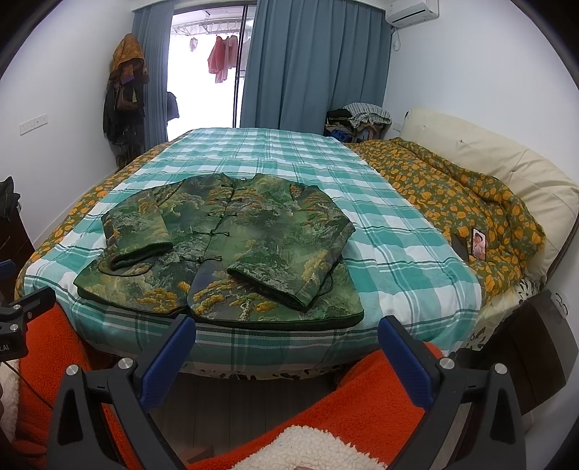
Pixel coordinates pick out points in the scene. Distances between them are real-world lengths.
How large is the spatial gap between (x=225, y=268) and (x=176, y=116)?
338.0 cm

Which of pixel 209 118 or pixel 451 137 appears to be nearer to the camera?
pixel 451 137

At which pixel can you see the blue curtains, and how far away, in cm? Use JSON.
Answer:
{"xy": [315, 65], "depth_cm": 185.0}

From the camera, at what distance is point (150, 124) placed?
6.725 ft

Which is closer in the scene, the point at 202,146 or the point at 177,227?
the point at 177,227

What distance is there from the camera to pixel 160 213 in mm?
502

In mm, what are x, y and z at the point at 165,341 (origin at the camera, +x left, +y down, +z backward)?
(55, 41, -84)

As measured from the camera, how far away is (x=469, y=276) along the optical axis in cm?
45.7

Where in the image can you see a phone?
(478, 243)

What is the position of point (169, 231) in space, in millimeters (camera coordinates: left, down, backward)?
(270, -44, -467)

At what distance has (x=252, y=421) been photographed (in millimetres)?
561

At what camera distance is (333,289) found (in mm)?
376

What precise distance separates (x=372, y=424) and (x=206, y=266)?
35.4 cm

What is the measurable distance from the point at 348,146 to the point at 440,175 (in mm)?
923

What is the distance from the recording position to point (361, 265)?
47.4 centimetres

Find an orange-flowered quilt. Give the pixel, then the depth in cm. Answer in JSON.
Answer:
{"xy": [463, 195], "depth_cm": 75.4}

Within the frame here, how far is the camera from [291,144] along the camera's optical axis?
139.6 cm

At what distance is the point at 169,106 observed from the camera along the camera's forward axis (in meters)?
2.331

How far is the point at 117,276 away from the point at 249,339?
0.278m

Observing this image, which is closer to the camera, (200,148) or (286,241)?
(286,241)
